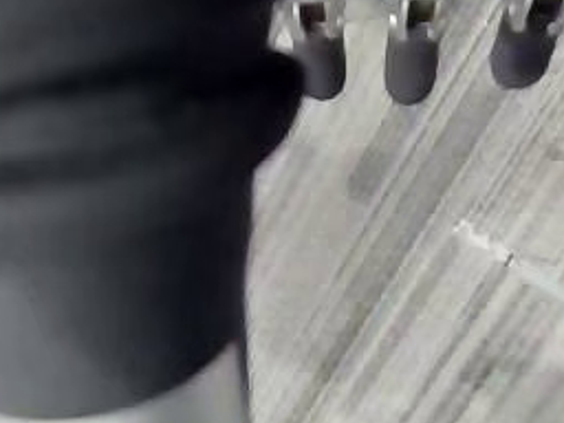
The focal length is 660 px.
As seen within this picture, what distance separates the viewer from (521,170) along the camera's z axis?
0.574m

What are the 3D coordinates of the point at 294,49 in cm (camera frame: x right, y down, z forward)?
(0.3, -4.1, 16.5)

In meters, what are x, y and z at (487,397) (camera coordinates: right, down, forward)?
(0.195, 0.174, 0.630)

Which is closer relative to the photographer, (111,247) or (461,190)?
(111,247)

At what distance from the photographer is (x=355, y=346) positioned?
680 millimetres

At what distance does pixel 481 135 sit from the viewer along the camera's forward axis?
0.583m

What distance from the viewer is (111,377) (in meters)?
0.065

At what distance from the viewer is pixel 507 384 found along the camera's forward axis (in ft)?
2.030

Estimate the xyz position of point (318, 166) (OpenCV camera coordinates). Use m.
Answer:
(0.036, -0.046, 0.659)

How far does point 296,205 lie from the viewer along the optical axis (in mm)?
678

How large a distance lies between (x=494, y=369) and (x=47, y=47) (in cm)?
63.1

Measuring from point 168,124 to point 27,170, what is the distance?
11mm

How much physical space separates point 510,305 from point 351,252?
0.522 feet

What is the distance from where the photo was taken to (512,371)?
0.615 m

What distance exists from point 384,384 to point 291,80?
2.119 ft

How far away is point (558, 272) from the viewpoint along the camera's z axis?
1.896ft

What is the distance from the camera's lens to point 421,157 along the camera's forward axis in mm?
611

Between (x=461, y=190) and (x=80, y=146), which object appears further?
(x=461, y=190)
